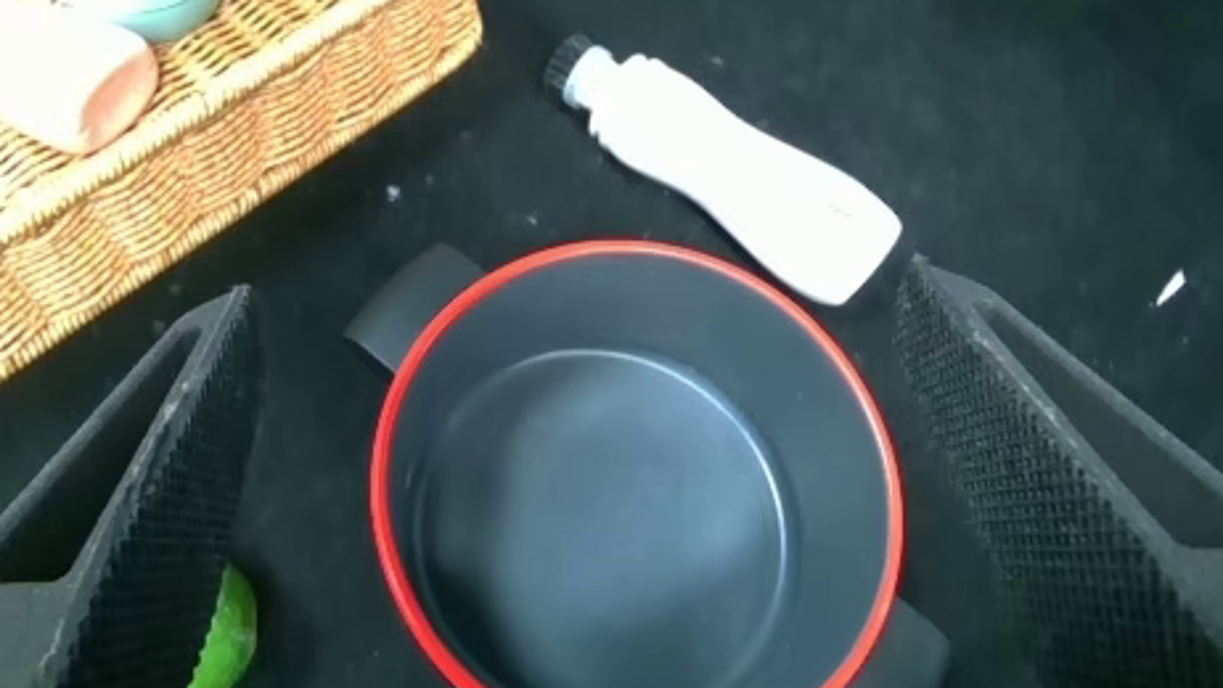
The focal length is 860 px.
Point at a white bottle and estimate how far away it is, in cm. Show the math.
Location: (795, 207)
Edges: (566, 42), (873, 271)
Apparent span = √((873 - 566)² + (271 - 42)²) = 383 px
Actual span ≈ 15.0 cm
Distance = focal length · actual span / apparent span = 860 · 15.0 / 383 = 33.7 cm
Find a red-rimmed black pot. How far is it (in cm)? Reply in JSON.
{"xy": [636, 498], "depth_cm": 29.9}
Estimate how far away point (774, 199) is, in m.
0.32
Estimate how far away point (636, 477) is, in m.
0.30
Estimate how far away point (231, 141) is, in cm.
30.1
